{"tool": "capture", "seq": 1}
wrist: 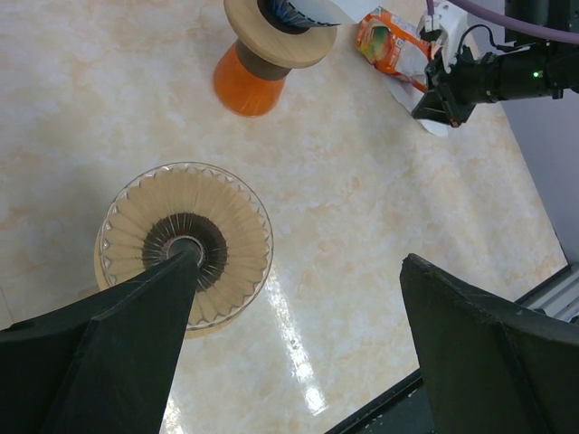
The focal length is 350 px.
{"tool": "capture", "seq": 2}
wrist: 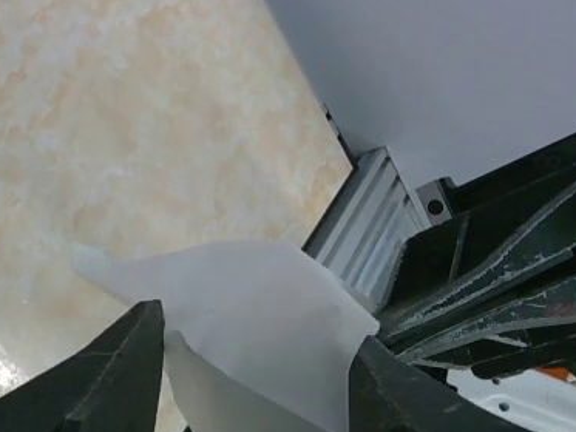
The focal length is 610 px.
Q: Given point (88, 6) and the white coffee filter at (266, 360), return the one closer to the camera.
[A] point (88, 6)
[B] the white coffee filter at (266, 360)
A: [B]
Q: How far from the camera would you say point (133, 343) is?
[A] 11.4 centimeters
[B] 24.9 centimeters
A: [A]
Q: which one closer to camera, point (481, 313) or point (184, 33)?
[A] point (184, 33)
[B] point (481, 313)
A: [B]
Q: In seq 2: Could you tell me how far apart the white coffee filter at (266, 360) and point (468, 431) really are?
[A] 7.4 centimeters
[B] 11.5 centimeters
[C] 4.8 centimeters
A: [A]
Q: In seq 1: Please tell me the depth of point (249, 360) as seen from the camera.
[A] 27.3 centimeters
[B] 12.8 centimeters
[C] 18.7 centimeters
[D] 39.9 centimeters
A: [D]
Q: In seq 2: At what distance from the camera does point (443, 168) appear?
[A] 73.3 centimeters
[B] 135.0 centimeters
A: [A]
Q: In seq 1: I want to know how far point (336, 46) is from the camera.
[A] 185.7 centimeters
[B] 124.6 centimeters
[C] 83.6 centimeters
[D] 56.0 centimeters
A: [D]
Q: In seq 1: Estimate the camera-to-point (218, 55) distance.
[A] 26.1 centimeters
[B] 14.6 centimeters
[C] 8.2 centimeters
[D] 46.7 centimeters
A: [D]
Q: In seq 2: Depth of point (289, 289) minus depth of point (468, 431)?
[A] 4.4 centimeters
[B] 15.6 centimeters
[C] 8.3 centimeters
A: [C]
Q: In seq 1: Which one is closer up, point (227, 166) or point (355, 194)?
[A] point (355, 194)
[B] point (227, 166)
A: [B]
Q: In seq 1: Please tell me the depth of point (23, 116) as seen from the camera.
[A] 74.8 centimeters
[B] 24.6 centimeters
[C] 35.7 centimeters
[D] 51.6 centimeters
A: [C]
